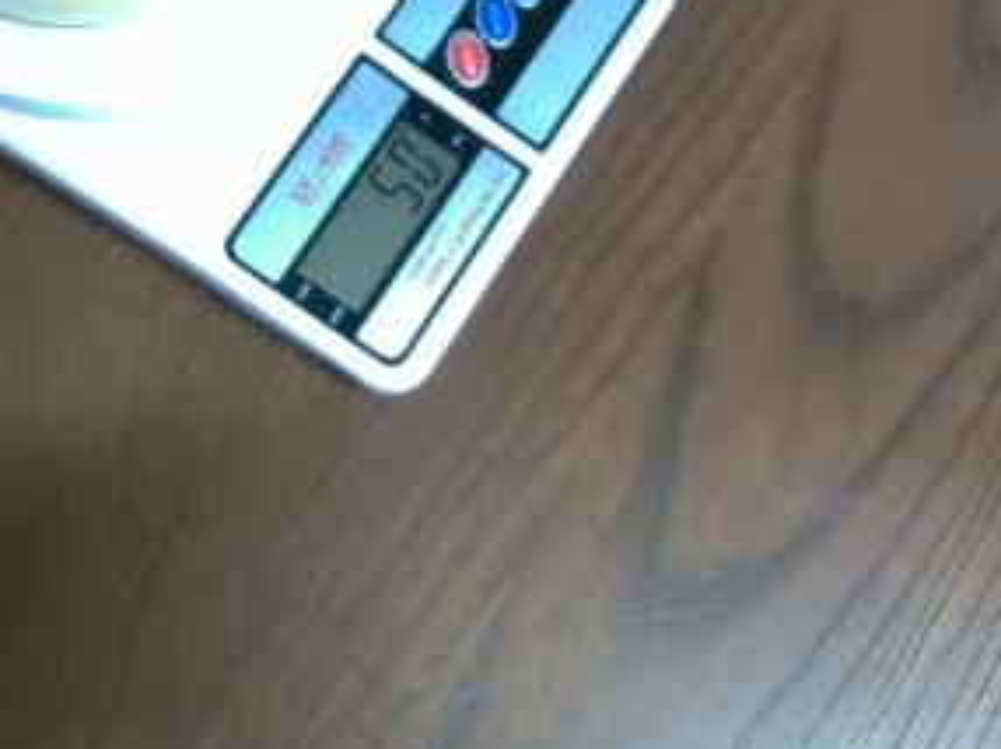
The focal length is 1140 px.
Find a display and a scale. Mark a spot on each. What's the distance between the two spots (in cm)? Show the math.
Display: at (386, 208), depth ≈ 30.1 cm
Scale: at (316, 127), depth ≈ 30.1 cm
Offset across the image ≈ 2.8 cm
Depth offset = 30.1 − 30.1 = 0.0 cm
Straight-line distance = √(offset across the image² + depth offset²) = √(2.8² + 0.0²) = 2.8 cm
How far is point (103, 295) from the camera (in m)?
0.31
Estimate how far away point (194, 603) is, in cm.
30.0
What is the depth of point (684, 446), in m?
0.31
